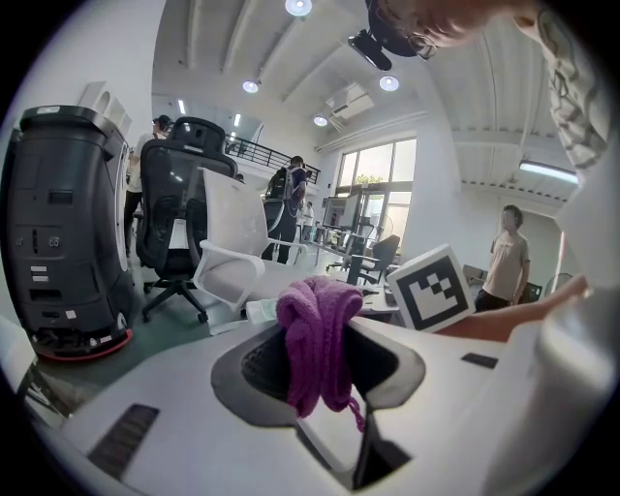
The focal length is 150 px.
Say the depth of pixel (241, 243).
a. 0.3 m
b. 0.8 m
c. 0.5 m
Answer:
b. 0.8 m
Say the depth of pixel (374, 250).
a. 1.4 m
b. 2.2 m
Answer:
a. 1.4 m
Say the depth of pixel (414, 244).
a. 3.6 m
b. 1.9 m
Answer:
a. 3.6 m
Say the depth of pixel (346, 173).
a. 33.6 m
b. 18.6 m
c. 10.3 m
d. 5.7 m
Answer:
d. 5.7 m
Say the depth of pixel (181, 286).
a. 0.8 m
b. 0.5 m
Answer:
a. 0.8 m
